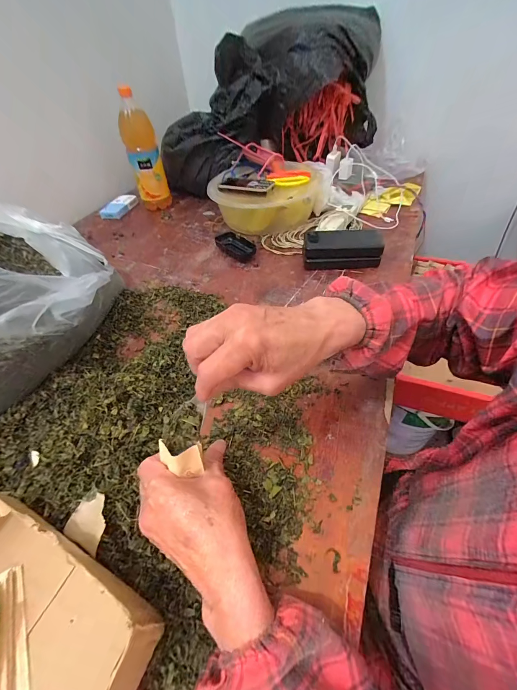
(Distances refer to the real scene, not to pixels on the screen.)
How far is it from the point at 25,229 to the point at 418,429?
1128 millimetres

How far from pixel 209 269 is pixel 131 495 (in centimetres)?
46.1

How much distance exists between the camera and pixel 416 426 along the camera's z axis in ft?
3.140

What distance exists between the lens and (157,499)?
0.250 metres

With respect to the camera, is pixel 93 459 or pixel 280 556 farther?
pixel 93 459

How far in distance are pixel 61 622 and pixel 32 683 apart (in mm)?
38

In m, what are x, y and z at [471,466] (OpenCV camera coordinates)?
(0.212, 0.121, 0.295)

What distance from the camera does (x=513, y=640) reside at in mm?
193

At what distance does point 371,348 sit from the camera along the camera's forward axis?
287 millimetres

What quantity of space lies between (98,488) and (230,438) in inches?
6.07

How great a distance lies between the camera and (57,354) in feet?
1.453

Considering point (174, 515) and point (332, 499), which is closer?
point (174, 515)

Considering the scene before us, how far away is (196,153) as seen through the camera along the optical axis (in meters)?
0.819

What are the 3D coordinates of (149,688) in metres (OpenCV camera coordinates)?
(-0.088, 0.278, 0.239)

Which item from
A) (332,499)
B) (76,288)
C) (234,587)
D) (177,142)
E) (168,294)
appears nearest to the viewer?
(234,587)

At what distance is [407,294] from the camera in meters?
0.307

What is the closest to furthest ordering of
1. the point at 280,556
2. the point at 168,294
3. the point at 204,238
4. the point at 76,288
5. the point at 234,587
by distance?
the point at 234,587 → the point at 280,556 → the point at 76,288 → the point at 168,294 → the point at 204,238

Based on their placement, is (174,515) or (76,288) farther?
(76,288)

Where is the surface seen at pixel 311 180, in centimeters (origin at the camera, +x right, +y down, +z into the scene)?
(12.1, -37.4, 67.3)

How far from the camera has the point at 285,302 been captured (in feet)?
1.838

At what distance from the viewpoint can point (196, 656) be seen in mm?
248

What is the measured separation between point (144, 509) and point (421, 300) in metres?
0.332

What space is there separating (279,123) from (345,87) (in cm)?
17.6
